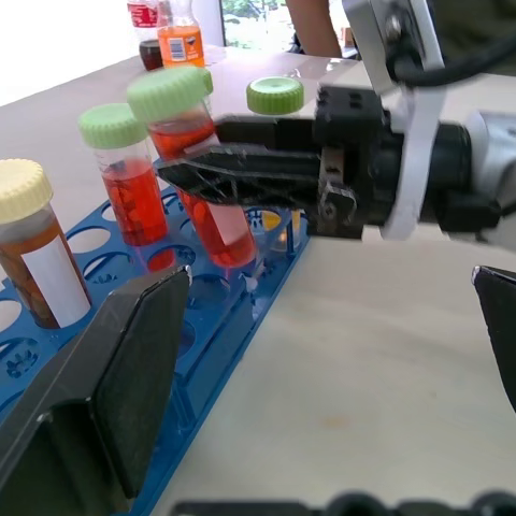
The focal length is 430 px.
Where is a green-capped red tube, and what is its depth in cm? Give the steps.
Pixel: (123, 177)
Opposite edges: (102, 105), (157, 241)
Size in the image = √((157 - 102)² + (241 - 105)²) = 147 px
Physical size ≈ 8.0 cm
Depth = focal length × physical size / size in the image = 430 × 8.0 / 147 = 23.4 cm
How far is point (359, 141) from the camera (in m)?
0.167
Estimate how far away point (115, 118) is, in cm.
21.1
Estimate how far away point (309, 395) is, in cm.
22.9
